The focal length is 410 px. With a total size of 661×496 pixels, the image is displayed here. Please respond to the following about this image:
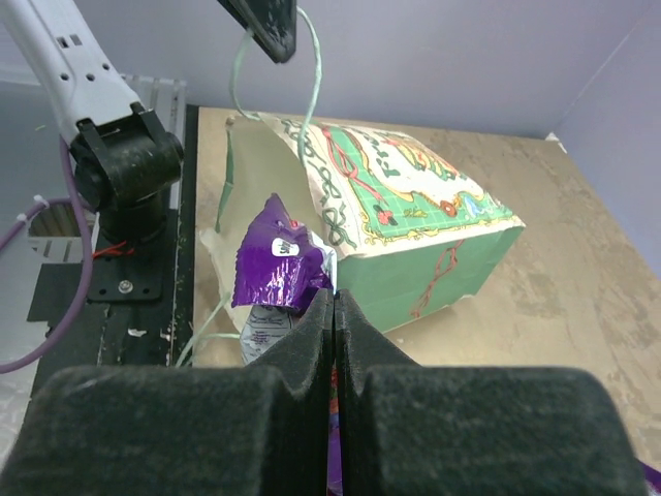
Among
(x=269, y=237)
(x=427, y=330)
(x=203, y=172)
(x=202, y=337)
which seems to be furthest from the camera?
(x=203, y=172)

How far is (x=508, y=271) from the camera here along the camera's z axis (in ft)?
1.876

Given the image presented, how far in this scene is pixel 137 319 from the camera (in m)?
0.404

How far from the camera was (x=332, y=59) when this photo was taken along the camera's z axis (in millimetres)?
648

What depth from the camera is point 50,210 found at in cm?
44.9

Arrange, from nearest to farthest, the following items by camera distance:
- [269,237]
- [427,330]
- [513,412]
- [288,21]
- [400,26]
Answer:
1. [513,412]
2. [269,237]
3. [288,21]
4. [427,330]
5. [400,26]

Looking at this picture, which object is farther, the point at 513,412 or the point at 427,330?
the point at 427,330

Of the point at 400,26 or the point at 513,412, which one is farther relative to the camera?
the point at 400,26

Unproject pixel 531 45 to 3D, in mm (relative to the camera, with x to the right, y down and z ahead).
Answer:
(336, -359, 693)

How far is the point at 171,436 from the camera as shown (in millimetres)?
31

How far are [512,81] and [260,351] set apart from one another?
782 mm

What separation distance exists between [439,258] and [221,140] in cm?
40.0

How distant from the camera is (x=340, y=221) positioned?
0.900ft

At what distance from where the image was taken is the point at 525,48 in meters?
0.694

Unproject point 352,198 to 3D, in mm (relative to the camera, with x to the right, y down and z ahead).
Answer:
(11, -39, 295)

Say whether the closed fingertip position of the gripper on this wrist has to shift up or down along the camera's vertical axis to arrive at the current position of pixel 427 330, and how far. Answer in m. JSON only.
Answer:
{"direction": "down", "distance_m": 0.075}

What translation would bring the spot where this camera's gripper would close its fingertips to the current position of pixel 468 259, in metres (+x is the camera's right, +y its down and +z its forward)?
(0.127, -0.010, 0.240)

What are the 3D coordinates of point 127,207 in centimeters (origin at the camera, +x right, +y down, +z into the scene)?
(-19.9, -4.4, 38.2)

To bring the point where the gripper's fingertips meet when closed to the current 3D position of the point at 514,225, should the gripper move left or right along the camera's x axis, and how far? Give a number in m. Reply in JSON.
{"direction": "right", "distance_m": 0.179}

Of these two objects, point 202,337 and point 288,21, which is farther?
point 202,337

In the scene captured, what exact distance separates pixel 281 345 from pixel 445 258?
28.4cm

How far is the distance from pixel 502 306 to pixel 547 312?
69 mm

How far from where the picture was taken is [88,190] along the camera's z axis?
0.357 m

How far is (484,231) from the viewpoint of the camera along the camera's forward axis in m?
0.368

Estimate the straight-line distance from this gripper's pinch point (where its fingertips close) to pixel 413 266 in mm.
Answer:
188

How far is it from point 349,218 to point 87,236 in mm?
228

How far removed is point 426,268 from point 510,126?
24.69 inches
